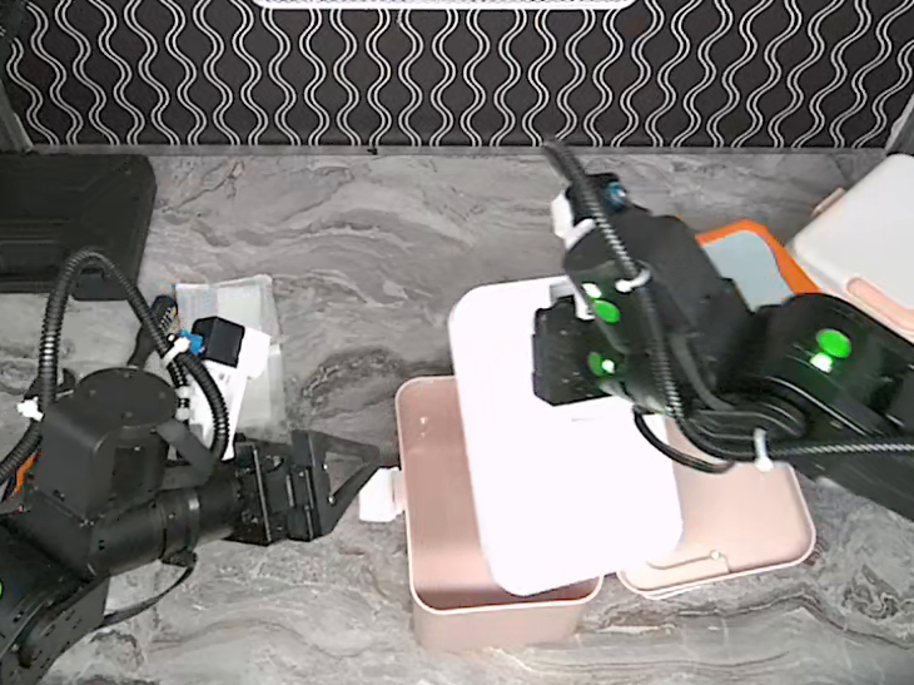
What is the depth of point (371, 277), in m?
1.108
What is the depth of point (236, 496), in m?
0.595
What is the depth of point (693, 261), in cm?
48.6
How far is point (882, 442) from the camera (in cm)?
43.4
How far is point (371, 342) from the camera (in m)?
1.046
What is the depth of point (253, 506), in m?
0.590
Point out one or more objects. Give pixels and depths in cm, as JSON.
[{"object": "black plastic tool case", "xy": [85, 221], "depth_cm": 109.3}]
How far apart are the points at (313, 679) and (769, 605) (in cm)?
42.4
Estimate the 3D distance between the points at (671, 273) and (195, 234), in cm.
78.0
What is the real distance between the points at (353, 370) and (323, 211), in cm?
23.5
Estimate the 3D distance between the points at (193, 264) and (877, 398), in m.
0.828
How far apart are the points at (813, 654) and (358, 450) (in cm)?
50.7
